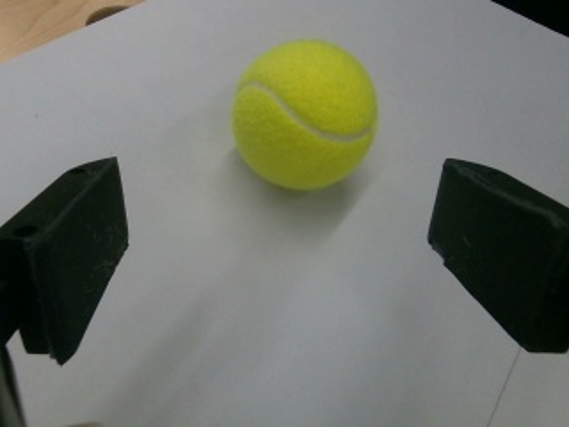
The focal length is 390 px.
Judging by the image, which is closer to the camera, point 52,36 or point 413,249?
point 413,249

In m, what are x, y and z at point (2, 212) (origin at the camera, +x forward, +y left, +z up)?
(0.162, 0.126, 0.000)

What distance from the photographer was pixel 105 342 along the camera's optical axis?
0.142 meters

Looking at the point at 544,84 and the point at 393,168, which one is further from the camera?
the point at 544,84

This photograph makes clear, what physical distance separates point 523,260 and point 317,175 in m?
0.097

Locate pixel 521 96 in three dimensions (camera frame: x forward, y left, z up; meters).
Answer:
(0.282, -0.165, 0.081)

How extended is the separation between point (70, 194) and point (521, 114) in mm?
286

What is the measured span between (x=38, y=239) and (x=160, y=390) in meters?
0.095

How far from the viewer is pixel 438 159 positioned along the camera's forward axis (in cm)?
23.1

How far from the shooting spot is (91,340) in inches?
5.57

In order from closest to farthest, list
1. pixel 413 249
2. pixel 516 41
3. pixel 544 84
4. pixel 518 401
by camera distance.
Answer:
1. pixel 518 401
2. pixel 413 249
3. pixel 544 84
4. pixel 516 41

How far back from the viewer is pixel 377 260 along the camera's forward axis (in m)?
0.185

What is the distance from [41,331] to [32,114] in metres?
0.172

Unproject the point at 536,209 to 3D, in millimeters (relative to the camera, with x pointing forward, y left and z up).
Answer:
(76, -47, 1)

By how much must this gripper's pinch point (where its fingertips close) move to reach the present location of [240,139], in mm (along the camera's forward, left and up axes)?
(62, 16, 28)

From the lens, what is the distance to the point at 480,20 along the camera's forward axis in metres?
0.333

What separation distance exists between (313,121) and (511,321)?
3.78 inches

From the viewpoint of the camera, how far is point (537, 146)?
0.833ft

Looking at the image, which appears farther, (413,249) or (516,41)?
(516,41)

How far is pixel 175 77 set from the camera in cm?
23.0

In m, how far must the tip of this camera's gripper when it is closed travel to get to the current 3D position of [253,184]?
0.090

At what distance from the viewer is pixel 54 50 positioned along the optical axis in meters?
0.225

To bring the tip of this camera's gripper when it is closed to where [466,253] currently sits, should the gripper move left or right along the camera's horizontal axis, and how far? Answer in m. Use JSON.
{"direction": "right", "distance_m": 0.046}

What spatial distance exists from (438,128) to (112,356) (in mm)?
218

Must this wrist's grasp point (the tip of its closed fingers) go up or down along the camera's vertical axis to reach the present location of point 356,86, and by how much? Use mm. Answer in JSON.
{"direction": "up", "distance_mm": 46}

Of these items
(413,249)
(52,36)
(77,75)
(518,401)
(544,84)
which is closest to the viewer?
(518,401)

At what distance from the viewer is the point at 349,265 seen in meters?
0.180
